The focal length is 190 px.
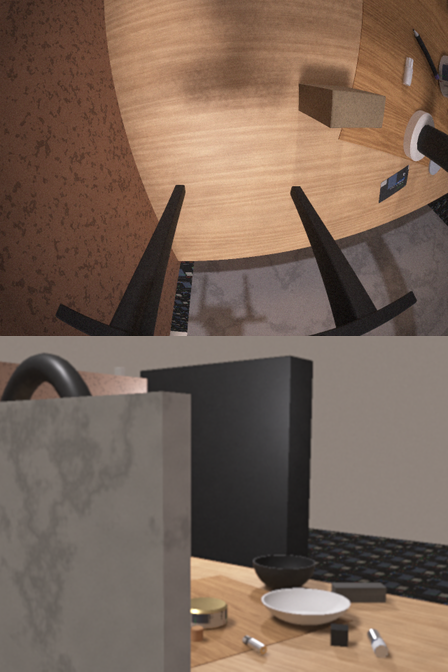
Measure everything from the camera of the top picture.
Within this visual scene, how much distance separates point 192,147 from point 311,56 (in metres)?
0.172

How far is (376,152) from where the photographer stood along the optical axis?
216mm

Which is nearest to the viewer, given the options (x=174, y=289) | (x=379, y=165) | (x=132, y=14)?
(x=132, y=14)

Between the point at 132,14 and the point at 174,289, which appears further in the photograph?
the point at 174,289

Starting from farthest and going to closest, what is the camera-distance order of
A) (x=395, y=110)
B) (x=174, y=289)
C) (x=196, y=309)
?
1. (x=196, y=309)
2. (x=174, y=289)
3. (x=395, y=110)

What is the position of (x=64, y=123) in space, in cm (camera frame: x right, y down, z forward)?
(-12.2, -3.4, 10.1)

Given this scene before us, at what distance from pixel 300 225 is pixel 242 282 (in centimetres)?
26.4

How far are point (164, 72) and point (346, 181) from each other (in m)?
0.287

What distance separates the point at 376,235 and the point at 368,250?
0.081 meters

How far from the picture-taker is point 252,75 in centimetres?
17.4

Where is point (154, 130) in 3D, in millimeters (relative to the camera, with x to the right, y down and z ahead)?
(-79, -43, 200)

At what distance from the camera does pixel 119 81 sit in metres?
0.170

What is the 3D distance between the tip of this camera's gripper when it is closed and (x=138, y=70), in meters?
0.166

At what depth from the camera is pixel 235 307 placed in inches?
14.15

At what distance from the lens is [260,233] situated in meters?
0.282

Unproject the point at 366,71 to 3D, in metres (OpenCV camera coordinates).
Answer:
(0.179, -0.122, 0.161)

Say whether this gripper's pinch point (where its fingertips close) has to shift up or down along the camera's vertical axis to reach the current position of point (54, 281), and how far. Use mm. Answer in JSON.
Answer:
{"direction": "down", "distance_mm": 61}

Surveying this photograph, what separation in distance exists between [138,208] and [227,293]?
0.347 meters

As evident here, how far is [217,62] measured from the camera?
0.548 ft

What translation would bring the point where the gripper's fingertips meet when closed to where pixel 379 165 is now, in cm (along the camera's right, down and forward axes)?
(24.4, -1.8, 11.4)

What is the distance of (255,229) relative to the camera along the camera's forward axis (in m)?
0.278

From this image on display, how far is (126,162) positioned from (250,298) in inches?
16.43

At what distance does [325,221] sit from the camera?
0.908ft

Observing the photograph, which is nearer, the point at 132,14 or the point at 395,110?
the point at 132,14

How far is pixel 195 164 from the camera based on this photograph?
0.726 feet

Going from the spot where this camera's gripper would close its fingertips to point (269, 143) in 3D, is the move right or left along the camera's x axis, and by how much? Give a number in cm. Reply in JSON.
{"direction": "right", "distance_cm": 4.3}

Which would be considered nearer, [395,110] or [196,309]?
[395,110]
